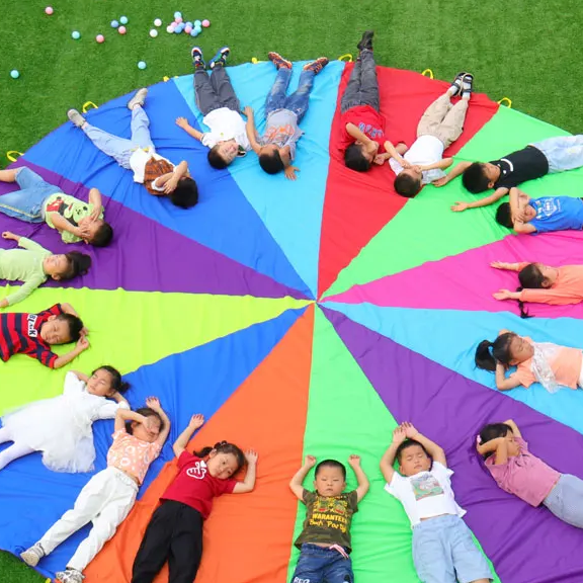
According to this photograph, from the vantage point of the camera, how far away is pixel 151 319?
5278 mm

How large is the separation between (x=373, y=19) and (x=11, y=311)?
4.25m

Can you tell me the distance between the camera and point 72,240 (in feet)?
18.4

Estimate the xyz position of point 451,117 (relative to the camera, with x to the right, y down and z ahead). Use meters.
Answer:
(1.37, -1.47, 5.97)

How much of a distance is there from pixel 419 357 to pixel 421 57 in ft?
10.1

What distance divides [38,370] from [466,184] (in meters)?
3.60

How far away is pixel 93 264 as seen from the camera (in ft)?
18.2

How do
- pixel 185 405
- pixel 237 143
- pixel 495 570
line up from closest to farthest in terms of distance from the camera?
pixel 495 570 < pixel 185 405 < pixel 237 143

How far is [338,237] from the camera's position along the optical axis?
5592 millimetres

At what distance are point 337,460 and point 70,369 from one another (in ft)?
6.64

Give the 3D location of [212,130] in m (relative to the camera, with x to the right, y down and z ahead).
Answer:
(-0.68, -1.39, 6.08)

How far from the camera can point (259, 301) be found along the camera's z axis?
5343 mm

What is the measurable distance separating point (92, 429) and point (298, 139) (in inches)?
117

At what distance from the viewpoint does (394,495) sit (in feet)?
14.4

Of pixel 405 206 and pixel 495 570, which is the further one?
pixel 405 206

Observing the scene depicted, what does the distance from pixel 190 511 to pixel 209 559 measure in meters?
0.31

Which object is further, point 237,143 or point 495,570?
point 237,143

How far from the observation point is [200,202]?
5823 mm

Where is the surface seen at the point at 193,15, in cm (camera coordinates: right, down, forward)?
(-94, -266, 689)

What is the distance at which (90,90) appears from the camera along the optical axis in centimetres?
649

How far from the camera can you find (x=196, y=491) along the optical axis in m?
4.36

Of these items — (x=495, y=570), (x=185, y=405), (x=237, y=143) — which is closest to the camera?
(x=495, y=570)

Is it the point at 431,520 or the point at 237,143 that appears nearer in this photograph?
the point at 431,520
